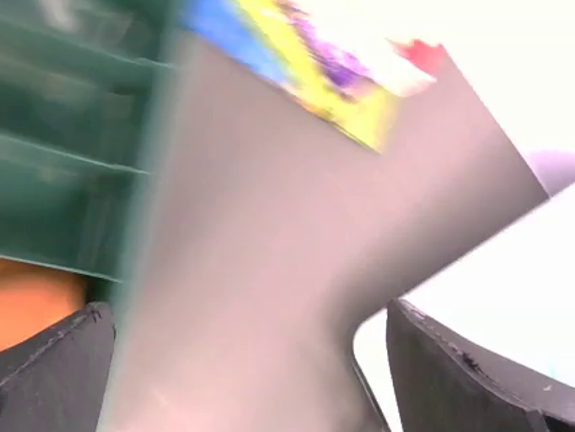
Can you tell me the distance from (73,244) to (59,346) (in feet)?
0.803

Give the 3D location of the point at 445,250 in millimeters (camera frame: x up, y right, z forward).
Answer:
(-32, 145, 494)

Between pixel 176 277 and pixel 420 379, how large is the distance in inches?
10.76

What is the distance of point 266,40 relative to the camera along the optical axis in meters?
0.387

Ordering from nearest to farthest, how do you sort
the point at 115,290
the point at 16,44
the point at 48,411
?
the point at 48,411, the point at 115,290, the point at 16,44

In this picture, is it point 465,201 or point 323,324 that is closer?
point 323,324

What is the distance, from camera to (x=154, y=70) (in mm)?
302

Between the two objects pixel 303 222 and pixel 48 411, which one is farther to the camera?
pixel 303 222

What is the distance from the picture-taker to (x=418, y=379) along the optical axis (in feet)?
0.390

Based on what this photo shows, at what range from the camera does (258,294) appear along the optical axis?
39.9 cm

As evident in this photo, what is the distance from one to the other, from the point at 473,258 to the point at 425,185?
88 mm

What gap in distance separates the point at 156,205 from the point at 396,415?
24.4cm

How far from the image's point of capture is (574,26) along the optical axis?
0.424 m

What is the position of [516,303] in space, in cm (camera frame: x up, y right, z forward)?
(-7.2, 18.6, 43.8)

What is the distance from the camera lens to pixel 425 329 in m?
0.119

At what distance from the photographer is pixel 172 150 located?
14.65 inches

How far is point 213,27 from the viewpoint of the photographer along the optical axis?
0.384m

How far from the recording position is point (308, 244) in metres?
0.423

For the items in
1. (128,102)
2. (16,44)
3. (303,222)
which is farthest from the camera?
(303,222)

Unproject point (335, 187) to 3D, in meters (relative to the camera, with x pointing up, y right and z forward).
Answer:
(0.023, 0.039, 0.438)

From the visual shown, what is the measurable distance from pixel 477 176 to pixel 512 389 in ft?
1.510

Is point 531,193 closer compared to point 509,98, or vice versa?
point 509,98

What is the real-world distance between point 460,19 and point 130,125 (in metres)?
0.304
